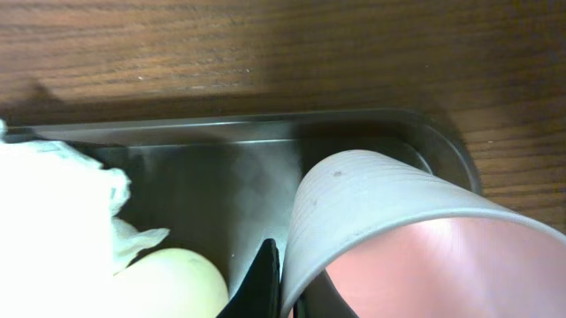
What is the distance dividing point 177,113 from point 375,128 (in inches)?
4.18

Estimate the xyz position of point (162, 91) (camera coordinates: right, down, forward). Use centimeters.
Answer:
(-6.4, -3.6, 15.6)

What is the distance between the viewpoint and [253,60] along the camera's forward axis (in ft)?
0.50

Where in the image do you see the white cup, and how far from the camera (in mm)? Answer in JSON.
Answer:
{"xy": [168, 287], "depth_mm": 141}

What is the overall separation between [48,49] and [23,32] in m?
0.01

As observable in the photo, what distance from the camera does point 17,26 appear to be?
154 millimetres

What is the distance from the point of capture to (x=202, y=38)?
5.97 inches

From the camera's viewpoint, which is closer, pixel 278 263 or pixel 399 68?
pixel 278 263

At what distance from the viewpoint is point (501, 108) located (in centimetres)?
15.0

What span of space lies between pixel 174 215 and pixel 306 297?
0.392 ft

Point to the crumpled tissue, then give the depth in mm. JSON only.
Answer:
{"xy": [53, 212], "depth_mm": 142}

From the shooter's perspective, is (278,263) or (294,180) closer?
(278,263)

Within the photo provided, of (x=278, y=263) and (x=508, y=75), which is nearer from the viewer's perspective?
(x=278, y=263)

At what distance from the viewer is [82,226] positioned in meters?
0.14

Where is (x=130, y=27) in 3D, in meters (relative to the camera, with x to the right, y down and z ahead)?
(-0.080, -0.070, 0.152)

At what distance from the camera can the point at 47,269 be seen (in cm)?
14.6

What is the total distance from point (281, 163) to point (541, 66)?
0.470ft

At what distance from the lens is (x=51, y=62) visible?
156 mm

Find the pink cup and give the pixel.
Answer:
(399, 220)

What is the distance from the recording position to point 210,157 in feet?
0.51
